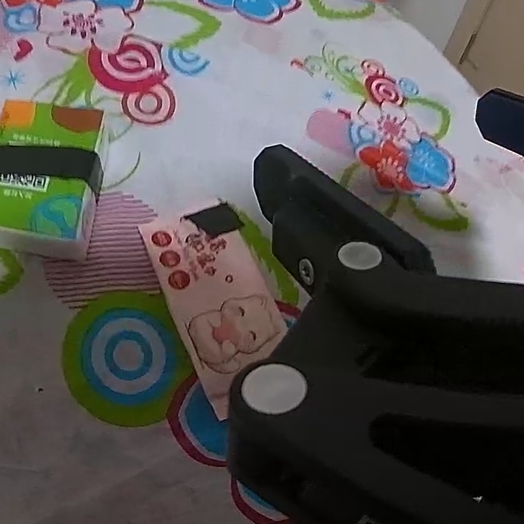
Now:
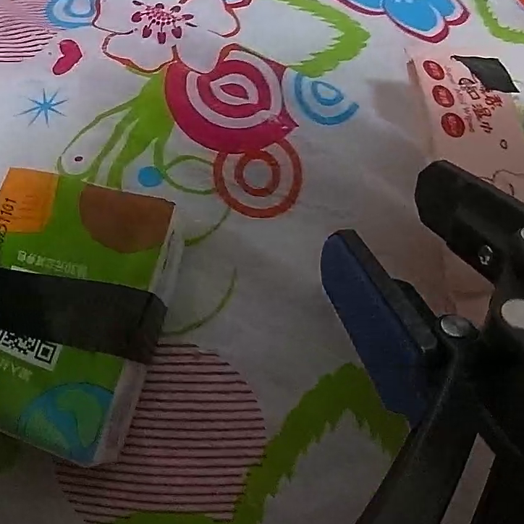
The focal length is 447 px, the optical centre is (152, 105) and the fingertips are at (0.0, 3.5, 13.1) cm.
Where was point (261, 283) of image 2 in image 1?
[155, 158]
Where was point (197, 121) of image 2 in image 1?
[109, 78]
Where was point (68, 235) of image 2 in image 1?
[46, 126]
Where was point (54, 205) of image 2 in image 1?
[35, 113]
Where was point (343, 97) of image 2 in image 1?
[199, 58]
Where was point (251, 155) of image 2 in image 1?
[144, 93]
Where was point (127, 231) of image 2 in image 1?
[80, 123]
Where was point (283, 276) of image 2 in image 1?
[168, 154]
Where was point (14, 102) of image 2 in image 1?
out of view
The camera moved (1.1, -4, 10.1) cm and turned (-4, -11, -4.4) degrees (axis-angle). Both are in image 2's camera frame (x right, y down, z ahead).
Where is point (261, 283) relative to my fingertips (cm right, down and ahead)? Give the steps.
Match in image 1: (155, 158)
Lens distortion: too large to triangulate
Depth ~ 12.3 cm
Right of the camera ~ 3.2 cm
Down from the camera ~ 5.3 cm
From the fingertips = (right, down, depth) - fingertips = (3.2, 5.3, 12.3) - (0.0, 3.5, 13.1) = (3.2, 1.8, -0.8) cm
Would the fingertips close on that exact spot? maybe
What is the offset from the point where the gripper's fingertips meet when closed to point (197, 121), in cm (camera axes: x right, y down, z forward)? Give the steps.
Match in image 1: (109, 78)
Lens distortion: small
Without the rotation = (109, 78) rotated by (4, 11, 4.4) degrees = (198, 46)
Disparity in y = 46 - 121 = -75 px
Pixels from centre = 46 - 105 = -59 px
Depth = (focal length * move down - pixels from centre * move ahead) / disparity = (447 * (-4) - (-59) * 10.1) / (-75) = (-1788 - (-595.9)) / (-75) = -1192.1 / (-75) = 15.9 cm
Right of the camera = (x - centre x) * depth / focal length = (197 - 152) * 15.9 / 447 = 1.6 cm
Down from the camera = (y - centre y) * depth / focal length = (121 - 105) * 15.9 / 447 = 0.6 cm
From the fingertips = (right, down, depth) - fingertips = (1.6, 0.6, 15.9) - (0.0, 3.5, 13.1) = (1.6, -2.9, 2.8) cm
Would the fingertips close on that exact spot? no
